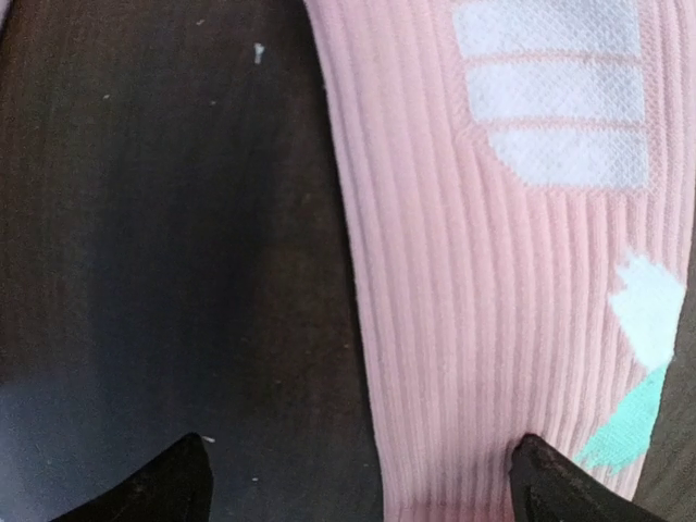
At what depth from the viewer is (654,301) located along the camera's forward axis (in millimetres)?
71

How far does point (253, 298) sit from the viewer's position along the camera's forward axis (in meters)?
0.095

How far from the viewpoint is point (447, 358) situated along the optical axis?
8.6 centimetres

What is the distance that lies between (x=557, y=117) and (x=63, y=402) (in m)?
0.213

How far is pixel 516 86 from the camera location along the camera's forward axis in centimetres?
6.9

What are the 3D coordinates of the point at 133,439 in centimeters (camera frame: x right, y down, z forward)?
(-9.2, 6.9, 12.0)

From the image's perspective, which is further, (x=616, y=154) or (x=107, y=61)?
(x=107, y=61)

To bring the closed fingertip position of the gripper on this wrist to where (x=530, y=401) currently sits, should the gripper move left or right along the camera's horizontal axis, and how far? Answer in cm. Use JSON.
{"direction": "right", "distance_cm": 4.4}

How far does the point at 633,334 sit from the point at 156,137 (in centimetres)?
14.0

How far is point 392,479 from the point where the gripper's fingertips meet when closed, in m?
0.018

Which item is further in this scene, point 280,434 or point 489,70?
point 280,434

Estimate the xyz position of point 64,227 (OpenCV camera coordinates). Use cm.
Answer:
(-10.6, -1.6, 10.3)

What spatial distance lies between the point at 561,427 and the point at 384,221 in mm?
73

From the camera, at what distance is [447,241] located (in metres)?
0.080

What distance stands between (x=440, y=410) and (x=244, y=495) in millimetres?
84

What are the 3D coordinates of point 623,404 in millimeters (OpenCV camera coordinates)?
(73, 36, 78)

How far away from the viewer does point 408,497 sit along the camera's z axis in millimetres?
102

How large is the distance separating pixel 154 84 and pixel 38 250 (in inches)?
3.36

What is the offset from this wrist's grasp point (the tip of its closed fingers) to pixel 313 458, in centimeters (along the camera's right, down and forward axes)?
(-1.5, 0.6, 1.2)

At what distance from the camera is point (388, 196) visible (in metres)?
0.080

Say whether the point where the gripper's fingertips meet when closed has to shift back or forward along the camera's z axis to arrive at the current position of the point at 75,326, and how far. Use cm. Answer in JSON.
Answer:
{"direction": "forward", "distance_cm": 1.9}

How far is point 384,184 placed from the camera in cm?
7.9

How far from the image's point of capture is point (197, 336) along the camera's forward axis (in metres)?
0.102

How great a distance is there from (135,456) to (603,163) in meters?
0.190
